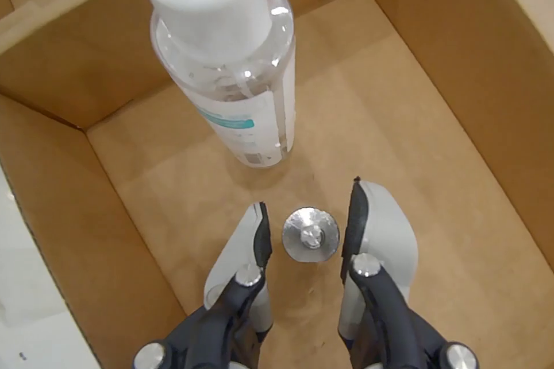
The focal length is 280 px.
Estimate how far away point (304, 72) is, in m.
0.168
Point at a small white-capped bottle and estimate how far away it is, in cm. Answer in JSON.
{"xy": [221, 20], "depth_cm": 5.7}
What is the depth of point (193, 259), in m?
0.155
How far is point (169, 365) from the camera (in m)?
0.066
